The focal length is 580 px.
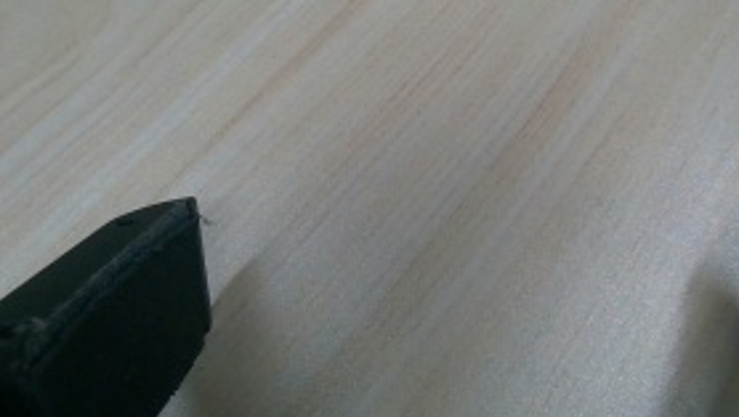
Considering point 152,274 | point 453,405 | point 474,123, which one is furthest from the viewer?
point 474,123

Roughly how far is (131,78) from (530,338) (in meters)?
0.102

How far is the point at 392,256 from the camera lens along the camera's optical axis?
0.366 feet

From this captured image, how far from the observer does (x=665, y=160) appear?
0.113m

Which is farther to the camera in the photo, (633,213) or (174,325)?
(633,213)

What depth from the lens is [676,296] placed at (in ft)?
0.336

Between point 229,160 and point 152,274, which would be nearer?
point 152,274

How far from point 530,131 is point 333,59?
4.7 centimetres

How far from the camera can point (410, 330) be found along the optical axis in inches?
4.17

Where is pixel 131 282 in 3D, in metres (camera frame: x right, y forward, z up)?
(-0.027, 0.071, -0.009)

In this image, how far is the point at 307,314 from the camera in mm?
109

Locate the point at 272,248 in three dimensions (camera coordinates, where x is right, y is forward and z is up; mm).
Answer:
(-18, 115, -8)

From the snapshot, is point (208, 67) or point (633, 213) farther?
point (208, 67)

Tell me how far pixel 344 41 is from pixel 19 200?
0.074 metres

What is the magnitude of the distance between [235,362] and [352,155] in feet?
0.149

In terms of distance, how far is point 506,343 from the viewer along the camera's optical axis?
0.103 metres

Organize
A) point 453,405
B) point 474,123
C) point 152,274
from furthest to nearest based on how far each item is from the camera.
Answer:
1. point 474,123
2. point 453,405
3. point 152,274

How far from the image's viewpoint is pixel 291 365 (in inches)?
4.17

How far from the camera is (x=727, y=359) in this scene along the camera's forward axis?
0.319ft

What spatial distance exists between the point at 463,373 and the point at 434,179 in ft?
0.125

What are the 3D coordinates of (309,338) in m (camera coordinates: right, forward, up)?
(-0.010, 0.107, -0.023)

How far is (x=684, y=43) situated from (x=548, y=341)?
76 mm

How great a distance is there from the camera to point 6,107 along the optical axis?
0.134 metres
